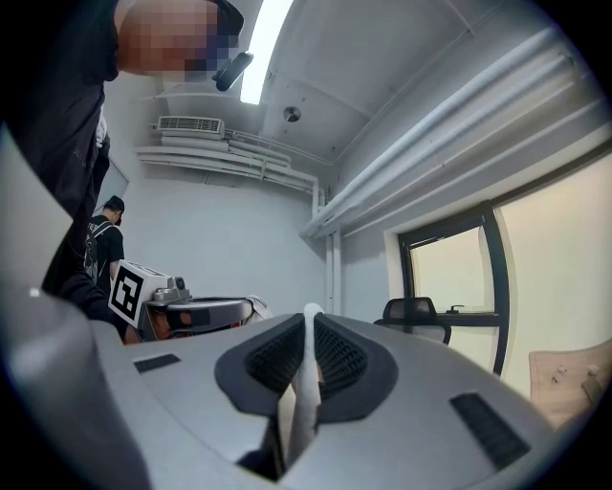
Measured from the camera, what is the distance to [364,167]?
1589mm

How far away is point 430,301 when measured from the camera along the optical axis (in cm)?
72.0

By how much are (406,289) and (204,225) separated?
2.67 meters

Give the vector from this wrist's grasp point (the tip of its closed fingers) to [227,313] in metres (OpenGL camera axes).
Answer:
(-0.089, -0.031, -0.042)

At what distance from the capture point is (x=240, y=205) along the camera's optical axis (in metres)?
2.04

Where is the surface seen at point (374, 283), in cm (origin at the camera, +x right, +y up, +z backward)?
(72.1, -44.6, -146.3)

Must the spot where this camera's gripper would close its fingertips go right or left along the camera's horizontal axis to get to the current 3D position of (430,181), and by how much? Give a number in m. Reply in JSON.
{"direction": "right", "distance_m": 1.035}

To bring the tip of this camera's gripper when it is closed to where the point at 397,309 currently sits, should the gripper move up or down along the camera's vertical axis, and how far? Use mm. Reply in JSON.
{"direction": "down", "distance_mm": 411}

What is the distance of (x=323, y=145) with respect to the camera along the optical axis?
6.814ft

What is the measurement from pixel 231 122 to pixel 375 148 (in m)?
1.99

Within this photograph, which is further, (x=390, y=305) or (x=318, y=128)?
(x=318, y=128)

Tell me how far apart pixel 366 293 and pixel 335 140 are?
7.316ft

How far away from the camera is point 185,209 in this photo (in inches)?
67.17

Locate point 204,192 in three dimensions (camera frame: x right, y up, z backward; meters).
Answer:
(-1.585, 0.763, -1.860)

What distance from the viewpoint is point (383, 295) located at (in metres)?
1.32

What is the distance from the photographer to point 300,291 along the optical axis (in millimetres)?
2052

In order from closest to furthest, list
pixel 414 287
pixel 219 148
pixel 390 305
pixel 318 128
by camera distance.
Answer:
1. pixel 390 305
2. pixel 414 287
3. pixel 219 148
4. pixel 318 128

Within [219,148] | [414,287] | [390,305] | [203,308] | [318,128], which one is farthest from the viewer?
[318,128]

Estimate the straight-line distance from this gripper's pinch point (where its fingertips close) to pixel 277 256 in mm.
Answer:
2009

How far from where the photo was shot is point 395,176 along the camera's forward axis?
0.94 meters

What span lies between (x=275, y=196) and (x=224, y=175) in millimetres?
934

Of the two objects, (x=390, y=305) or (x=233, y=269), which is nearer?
(x=390, y=305)

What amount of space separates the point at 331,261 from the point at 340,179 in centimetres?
123.2

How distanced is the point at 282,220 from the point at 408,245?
5.779 ft

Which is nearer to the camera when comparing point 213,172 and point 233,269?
point 233,269

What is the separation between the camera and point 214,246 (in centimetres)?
177.6

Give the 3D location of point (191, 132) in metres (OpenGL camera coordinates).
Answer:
(-1.445, 1.370, -1.233)
